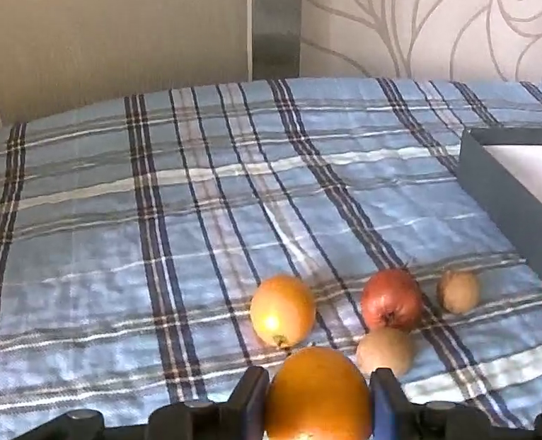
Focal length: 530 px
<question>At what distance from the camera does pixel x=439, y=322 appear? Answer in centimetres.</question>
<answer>Maybe 25.6 cm.</answer>
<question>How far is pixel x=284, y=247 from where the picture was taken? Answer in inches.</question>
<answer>12.2 in from the camera.</answer>
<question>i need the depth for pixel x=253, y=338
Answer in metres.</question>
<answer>Pixel x=253, y=338 sits about 0.251 m away.</answer>
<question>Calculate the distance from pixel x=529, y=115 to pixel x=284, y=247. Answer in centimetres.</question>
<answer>Straight line: 32.9 cm.</answer>
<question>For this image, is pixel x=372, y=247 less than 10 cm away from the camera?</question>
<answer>no</answer>
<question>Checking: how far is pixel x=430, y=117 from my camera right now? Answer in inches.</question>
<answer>That's 18.3 in.</answer>
